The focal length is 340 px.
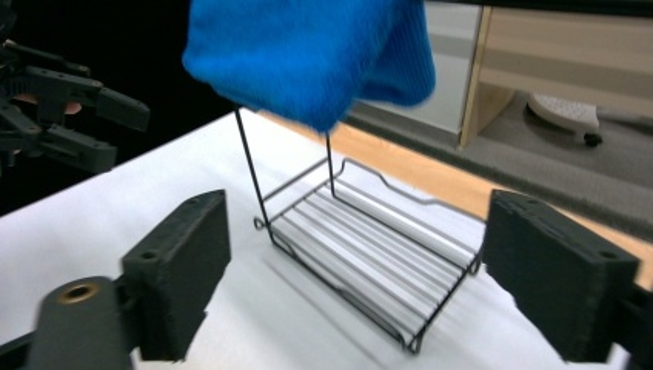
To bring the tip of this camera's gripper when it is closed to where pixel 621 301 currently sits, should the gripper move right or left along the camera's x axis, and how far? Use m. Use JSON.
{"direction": "right", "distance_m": 0.048}

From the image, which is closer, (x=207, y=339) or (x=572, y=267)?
(x=572, y=267)

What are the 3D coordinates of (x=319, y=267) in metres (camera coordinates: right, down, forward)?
(-0.007, 0.089, 0.362)

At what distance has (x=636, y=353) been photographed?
6.2 cm

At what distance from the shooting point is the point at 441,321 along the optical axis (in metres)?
0.303

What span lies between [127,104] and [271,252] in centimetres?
20.7

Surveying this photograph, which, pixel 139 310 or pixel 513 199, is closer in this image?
pixel 139 310

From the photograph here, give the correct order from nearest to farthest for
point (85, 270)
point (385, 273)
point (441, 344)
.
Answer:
1. point (441, 344)
2. point (385, 273)
3. point (85, 270)

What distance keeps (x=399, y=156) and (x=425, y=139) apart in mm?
1195

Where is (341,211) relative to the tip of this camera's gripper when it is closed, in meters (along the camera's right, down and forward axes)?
(0.010, 0.028, 0.313)

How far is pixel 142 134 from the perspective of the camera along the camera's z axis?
1.442m

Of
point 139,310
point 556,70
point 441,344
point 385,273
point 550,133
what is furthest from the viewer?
point 550,133

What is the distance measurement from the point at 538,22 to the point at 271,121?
106.8 cm

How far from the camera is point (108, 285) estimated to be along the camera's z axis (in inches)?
2.44

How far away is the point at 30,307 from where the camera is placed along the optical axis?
353 mm

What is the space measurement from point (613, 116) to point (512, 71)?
80.6cm

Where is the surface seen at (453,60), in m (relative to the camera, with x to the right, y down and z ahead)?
(0.524, -0.508, 1.369)

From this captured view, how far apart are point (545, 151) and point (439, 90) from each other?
553 millimetres

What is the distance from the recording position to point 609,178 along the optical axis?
4.312 feet

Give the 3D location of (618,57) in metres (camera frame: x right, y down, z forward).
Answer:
(0.913, -0.396, 1.038)

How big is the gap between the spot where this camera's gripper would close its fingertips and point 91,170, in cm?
21.8

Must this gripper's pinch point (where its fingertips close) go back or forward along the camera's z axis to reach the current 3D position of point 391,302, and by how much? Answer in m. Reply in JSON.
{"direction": "forward", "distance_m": 0.209}

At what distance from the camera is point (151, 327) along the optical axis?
6.7 centimetres

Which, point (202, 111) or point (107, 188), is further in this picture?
point (202, 111)

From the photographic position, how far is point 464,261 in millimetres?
351

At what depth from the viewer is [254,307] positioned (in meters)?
0.330

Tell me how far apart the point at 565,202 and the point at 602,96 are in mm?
386
